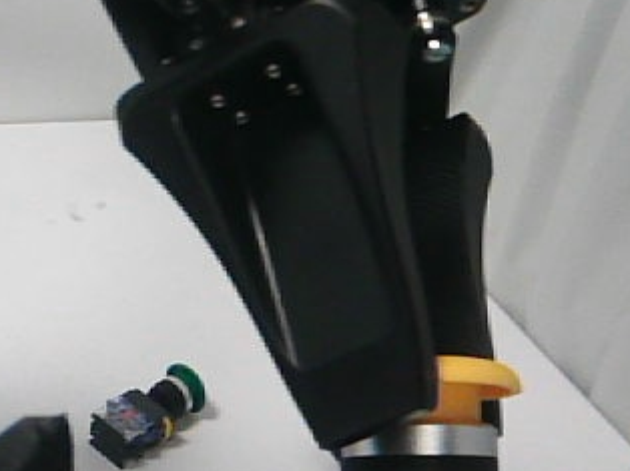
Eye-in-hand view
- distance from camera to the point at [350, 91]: 168 mm.
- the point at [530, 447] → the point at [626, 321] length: 128 mm.
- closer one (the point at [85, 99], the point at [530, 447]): The point at [530, 447].
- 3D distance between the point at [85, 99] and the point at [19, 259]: 247 mm.
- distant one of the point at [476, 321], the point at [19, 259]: The point at [19, 259].
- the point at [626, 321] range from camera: 786 mm.
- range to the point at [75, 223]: 883 mm.
